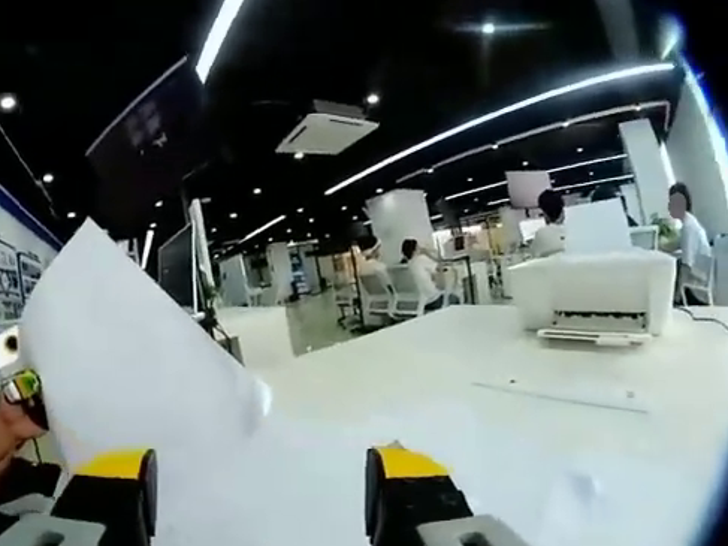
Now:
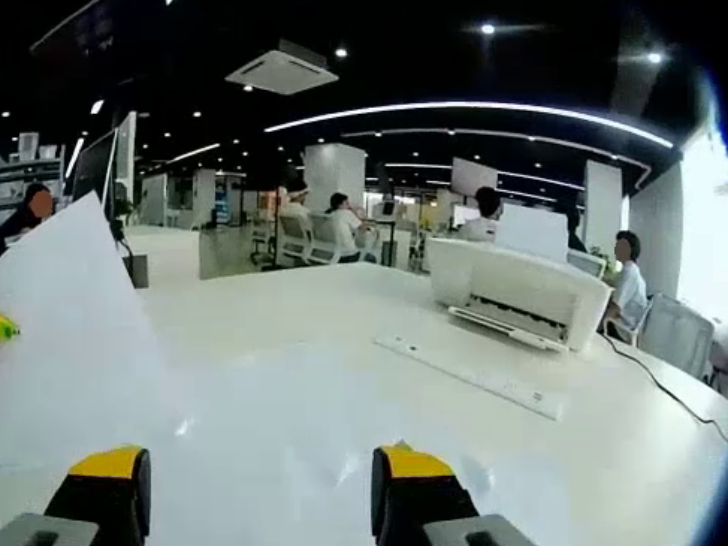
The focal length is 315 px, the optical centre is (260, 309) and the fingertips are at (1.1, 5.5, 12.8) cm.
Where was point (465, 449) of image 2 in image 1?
[572, 466]
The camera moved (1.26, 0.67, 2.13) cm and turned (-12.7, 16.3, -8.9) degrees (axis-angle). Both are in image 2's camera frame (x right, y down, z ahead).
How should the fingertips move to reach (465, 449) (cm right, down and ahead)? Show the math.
Same point in image 1: (572, 466)
Lens distortion: too large to triangulate
Depth by eye ≈ 20.8 cm
Right of the camera ≈ 17.6 cm
Down from the camera ≈ 12.0 cm
From the fingertips = (right, down, depth) - fingertips = (17.6, 12.0, 20.8) - (1.1, 5.5, 12.8) = (16.5, 6.5, 8.0) cm
Between the fingers? no
